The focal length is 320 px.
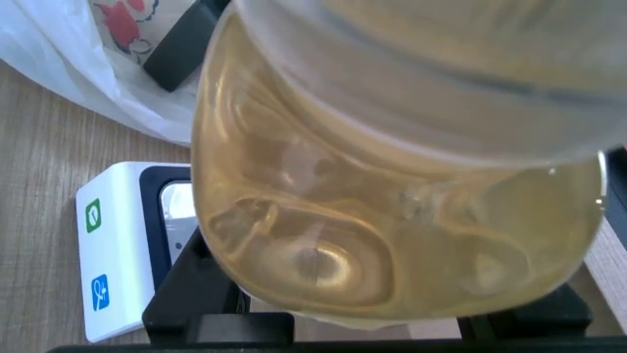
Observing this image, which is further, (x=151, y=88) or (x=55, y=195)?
(x=151, y=88)

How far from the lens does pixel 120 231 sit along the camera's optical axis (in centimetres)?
17.2

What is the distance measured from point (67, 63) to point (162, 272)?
16.4cm

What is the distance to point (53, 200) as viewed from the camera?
0.637 ft

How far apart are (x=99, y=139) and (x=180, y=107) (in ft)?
0.332

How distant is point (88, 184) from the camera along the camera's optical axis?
0.187m

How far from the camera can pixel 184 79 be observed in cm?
32.2

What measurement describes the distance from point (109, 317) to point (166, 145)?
148 mm

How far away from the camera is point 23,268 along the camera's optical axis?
169 mm

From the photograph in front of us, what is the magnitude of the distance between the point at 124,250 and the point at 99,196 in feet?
0.120

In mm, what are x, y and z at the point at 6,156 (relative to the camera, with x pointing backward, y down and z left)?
(-185, -11, 179)

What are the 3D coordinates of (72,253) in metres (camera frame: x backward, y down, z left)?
(-0.190, 0.048, 0.144)

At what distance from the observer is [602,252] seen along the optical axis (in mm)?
238

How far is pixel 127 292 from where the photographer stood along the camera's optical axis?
0.165 metres

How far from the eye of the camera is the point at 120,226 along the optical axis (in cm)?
17.4

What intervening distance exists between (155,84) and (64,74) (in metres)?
0.104

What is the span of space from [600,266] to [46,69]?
0.427m

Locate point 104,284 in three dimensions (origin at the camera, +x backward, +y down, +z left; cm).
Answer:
(-17.2, 6.0, 11.3)

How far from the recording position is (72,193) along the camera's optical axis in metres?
0.204

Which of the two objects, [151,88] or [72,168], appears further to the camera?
[151,88]
